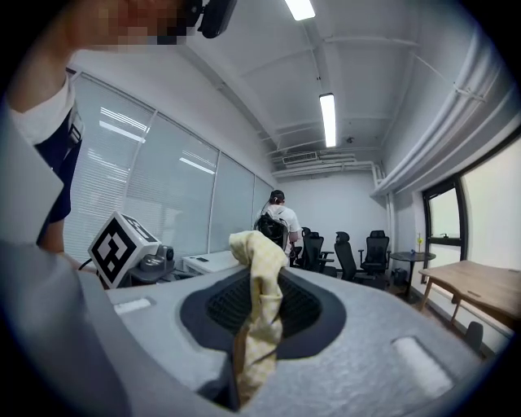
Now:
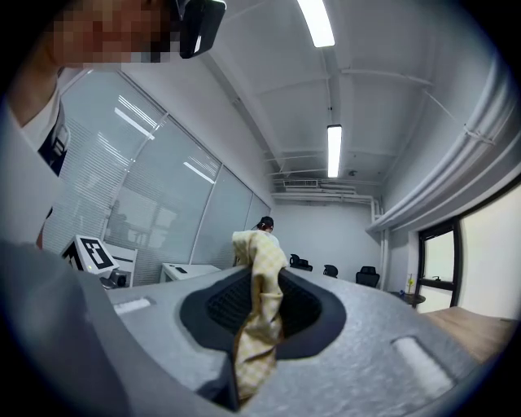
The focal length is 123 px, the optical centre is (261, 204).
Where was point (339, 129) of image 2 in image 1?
[331, 97]
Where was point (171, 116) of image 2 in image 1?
[160, 112]
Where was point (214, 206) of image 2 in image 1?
[220, 193]
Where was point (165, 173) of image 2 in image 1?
[167, 170]
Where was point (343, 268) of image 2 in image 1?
[354, 233]
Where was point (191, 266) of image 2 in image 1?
[211, 255]
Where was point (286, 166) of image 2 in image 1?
[282, 143]
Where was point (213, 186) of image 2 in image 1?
[215, 175]
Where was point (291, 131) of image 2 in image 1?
[283, 107]
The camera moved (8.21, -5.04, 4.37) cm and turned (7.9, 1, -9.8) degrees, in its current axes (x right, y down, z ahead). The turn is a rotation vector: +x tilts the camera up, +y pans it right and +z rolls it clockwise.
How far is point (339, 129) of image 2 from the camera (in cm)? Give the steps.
In image 1: (331, 97)
Lens distortion: too large to triangulate
Depth ≈ 142.3 cm
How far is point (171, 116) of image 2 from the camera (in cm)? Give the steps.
In image 1: (160, 112)
Lens distortion: too large to triangulate
Depth ≈ 121.4 cm
